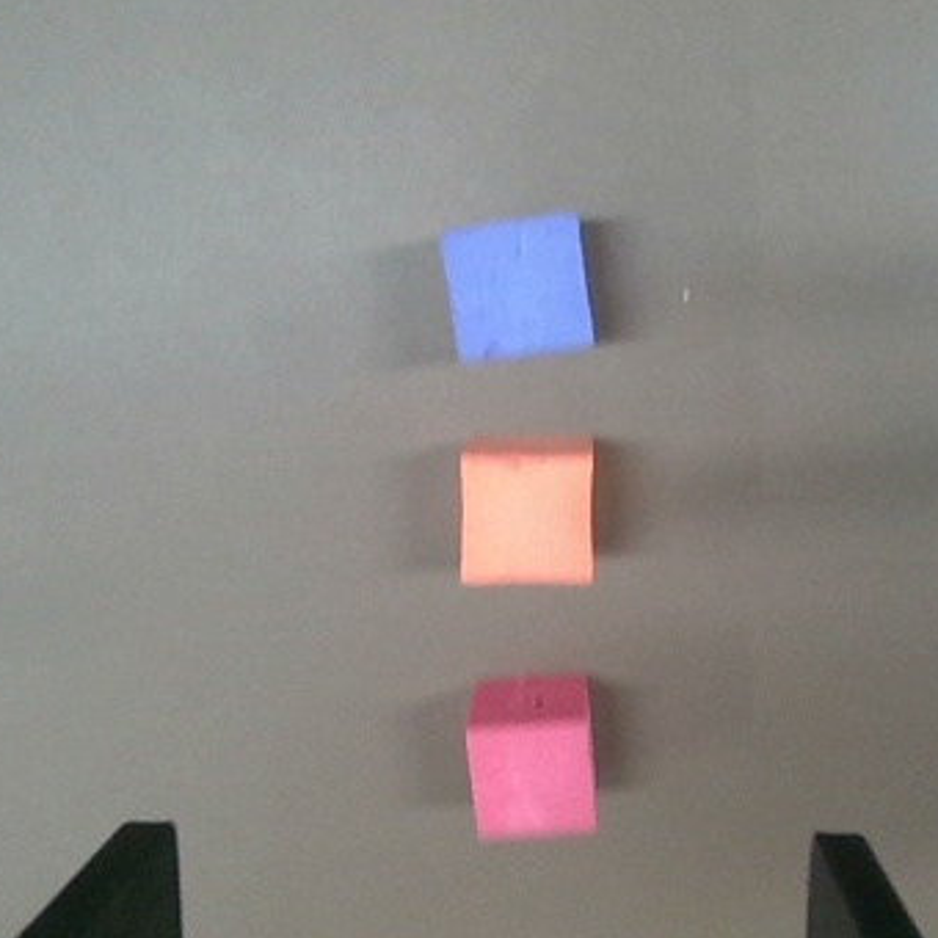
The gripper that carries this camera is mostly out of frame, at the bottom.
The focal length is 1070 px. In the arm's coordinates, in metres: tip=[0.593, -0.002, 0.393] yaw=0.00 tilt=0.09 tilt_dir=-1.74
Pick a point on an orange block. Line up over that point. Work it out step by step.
Orange block: at (525, 514)
Going straight down, the gripper lands at: (552, 493)
Error right in the picture ≈ -0.013 m
Error up in the picture ≈ -0.010 m
Picture right, in the arm's axes = (cos(yaw), sin(yaw)) = (cos(0.00), sin(0.00)) = (1.000, 0.000)
Picture up, in the arm's axes = (-sin(yaw), cos(yaw)) = (0.000, 1.000)
Move = error right · picture right + error up · picture up = -0.013 · (1.000, 0.000) + (-0.010) · (0.000, 1.000) = (-0.013, -0.010) m
New position = tip + move = (0.593, -0.002) + (-0.013, -0.010) = (0.580, -0.012) m
Length of the move = √((-0.013)² + (-0.010)²) = 0.016 m
Already lined up (within 0.02 m)? 0.016 < 0.02, so yes
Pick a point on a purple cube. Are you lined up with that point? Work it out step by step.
Purple cube: at (514, 285)
Going straight down, the gripper lands at: (552, 493)
Error right in the picture ≈ -0.015 m
Error up in the picture ≈ 0.095 m
Picture right, in the arm's axes = (cos(yaw), sin(yaw)) = (cos(0.00), sin(0.00)) = (1.000, 0.000)
Picture up, in the arm's axes = (-sin(yaw), cos(yaw)) = (0.000, 1.000)
Move = error right · picture right + error up · picture up = -0.015 · (1.000, 0.000) + 0.095 · (0.000, 1.000) = (-0.015, 0.095) m
New position = tip + move = (0.593, -0.002) + (-0.015, 0.095) = (0.578, 0.093) m
Length of the move = √((-0.015)² + 0.095²) = 0.096 m
Lined up (within 0.02 m)? 0.096 ≥ 0.02, so no
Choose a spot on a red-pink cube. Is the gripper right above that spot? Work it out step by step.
Red-pink cube: at (531, 760)
Going straight down, the gripper lands at: (552, 493)
Error right in the picture ≈ -0.013 m
Error up in the picture ≈ -0.133 m
Picture right, in the arm's axes = (cos(yaw), sin(yaw)) = (cos(0.00), sin(0.00)) = (1.000, 0.000)
Picture up, in the arm's axes = (-sin(yaw), cos(yaw)) = (0.000, 1.000)
Move = error right · picture right + error up · picture up = -0.013 · (1.000, 0.000) + (-0.133) · (0.000, 1.000) = (-0.013, -0.133) m
New position = tip + move = (0.593, -0.002) + (-0.013, -0.133) = (0.580, -0.135) m
Length of the move = √((-0.013)² + (-0.133)²) = 0.134 m
Lined up (within 0.02 m)? 0.134 ≥ 0.02, so no
